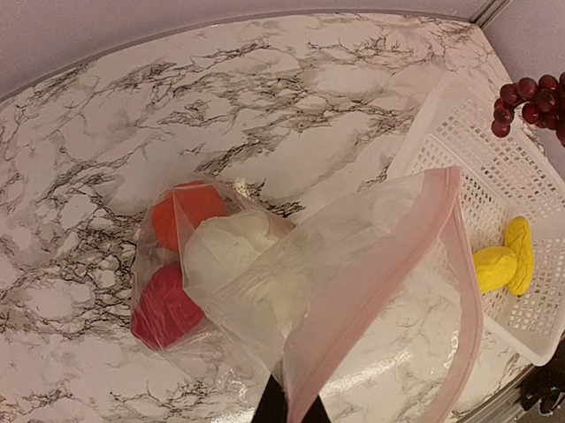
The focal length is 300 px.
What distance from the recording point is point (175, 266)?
0.267 metres

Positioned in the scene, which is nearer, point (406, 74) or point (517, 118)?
point (406, 74)

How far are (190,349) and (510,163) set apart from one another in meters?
0.497

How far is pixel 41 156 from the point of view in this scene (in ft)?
1.077

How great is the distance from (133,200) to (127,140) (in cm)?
8.2

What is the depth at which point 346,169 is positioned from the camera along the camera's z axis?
377 millimetres

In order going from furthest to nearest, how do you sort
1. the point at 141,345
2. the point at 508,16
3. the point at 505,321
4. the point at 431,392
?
the point at 508,16 → the point at 505,321 → the point at 431,392 → the point at 141,345

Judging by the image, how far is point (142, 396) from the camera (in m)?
0.285

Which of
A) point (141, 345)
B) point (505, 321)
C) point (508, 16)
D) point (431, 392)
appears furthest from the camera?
point (508, 16)

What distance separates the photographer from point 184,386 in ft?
0.971

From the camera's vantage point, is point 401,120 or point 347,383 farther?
point 401,120

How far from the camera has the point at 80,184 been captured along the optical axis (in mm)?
329

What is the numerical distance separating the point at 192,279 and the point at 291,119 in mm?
243

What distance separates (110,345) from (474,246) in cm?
51.0

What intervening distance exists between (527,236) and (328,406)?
0.375 meters

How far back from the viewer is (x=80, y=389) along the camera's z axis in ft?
0.899

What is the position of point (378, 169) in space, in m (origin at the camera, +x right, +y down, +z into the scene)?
(0.129, -0.056, 0.383)

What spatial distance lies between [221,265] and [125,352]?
0.187 meters

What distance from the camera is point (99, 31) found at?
13.68 inches

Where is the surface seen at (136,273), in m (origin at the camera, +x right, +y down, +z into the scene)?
(-0.167, 0.070, 0.308)

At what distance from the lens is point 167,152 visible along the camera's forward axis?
1.156ft

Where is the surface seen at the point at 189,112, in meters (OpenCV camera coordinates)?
(-0.122, -0.131, 0.367)

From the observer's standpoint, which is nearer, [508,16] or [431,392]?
[431,392]
